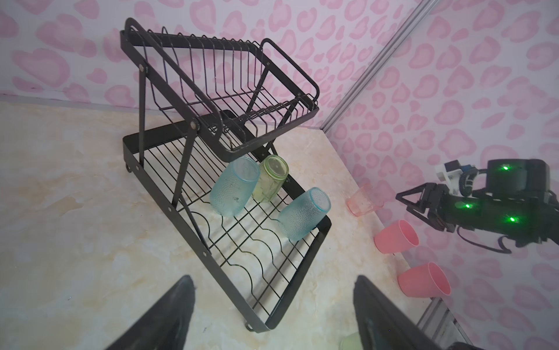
Question: How far is the spot at [80, 134] from me, looking through this camera? Give it in inches. Digits only.
Answer: 15

Question: How far is the spot at [495, 103] from me, looking through this camera? Give it in inches. Digits only.
Answer: 21

Question: State how much farther from the camera the spot at [111, 201] is than the spot at [151, 304]. Give it in inches. Digits only.
Answer: 2

Question: So how far away from us is the spot at [444, 328] in this picture? Give it in inches. Digits only.
Answer: 23

Question: What depth would a depth sensor at the camera report for the spot at [108, 120]? Give it in inches. Digits only.
Answer: 17

Question: Need depth of the spot at [74, 112] from the camera. Give it in inches. Digits only.
Answer: 16

Question: In the actual world, the spot at [151, 304] is how far from the spot at [111, 201]? Give it in inches. Digits only.
Answer: 7

Question: Taking depth into account, what's the distance between the spot at [495, 103] and the spot at [80, 134]? Give it in inches. Digits only.
Answer: 40

